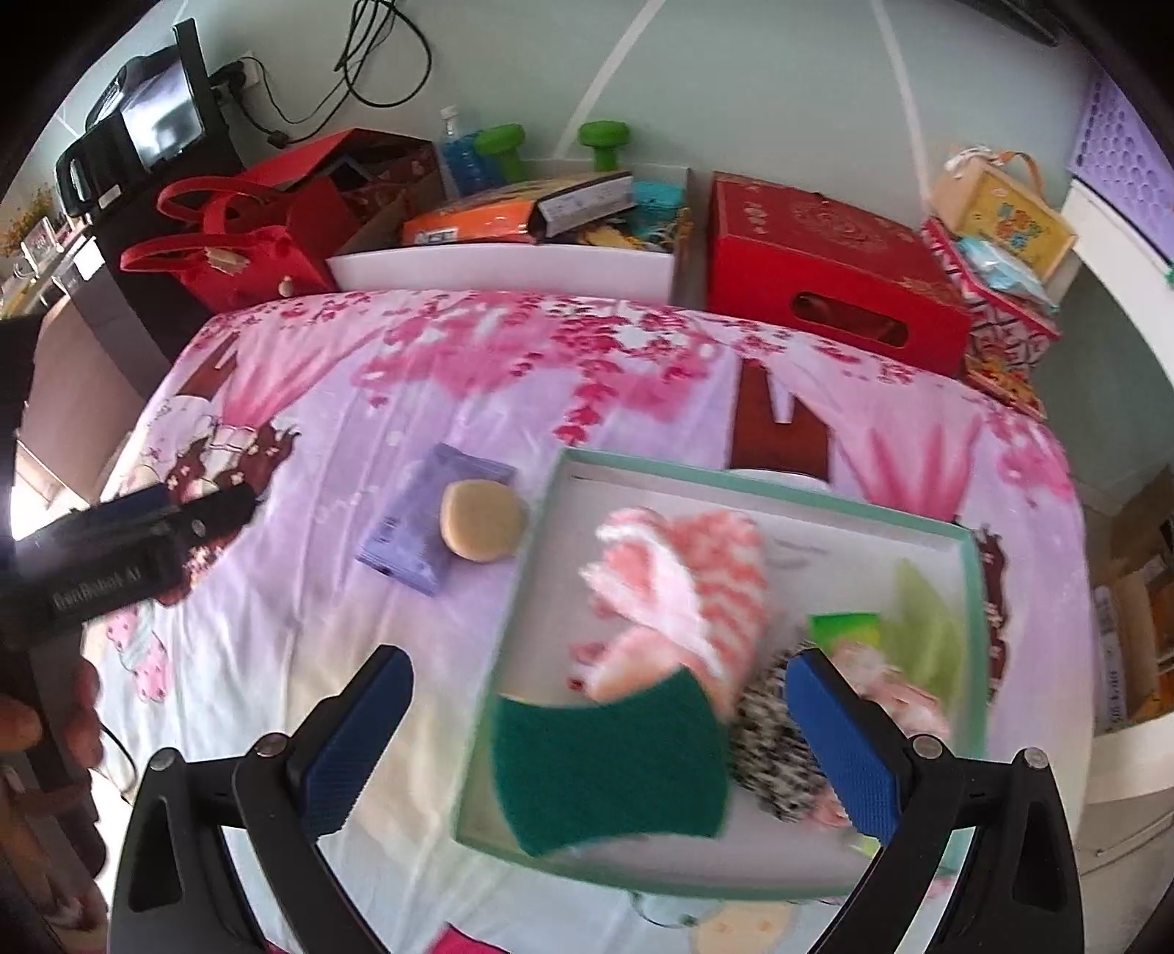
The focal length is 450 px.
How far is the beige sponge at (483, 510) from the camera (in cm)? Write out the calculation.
True span ≈ 5.0 cm
Edge pixels: (483, 479), (483, 563)
Span in the image = 563 − 479 = 84 px
Depth = focal length × true span / span in the image = 450 × 5.0 / 84 = 26.8 cm
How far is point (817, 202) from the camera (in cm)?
45.0
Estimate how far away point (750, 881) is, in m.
0.172
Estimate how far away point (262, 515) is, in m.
0.285
